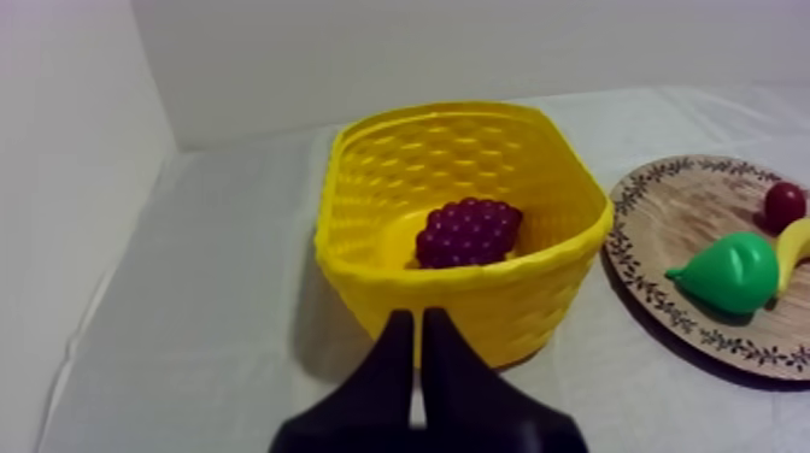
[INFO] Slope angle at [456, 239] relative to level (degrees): 11
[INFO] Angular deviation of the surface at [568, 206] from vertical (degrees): 13
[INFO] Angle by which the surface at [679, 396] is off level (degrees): 0
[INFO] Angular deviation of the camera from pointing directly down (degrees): 52
